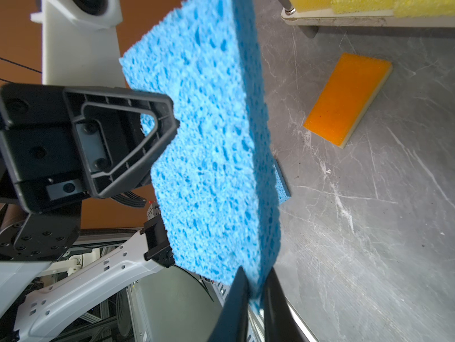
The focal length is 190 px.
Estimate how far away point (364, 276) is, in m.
0.241
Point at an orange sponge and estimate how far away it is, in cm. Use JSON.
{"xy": [359, 76], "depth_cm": 26.3}
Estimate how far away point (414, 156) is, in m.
0.225
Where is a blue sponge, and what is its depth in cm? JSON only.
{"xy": [194, 61], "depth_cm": 7.6}
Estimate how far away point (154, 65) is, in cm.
8.9
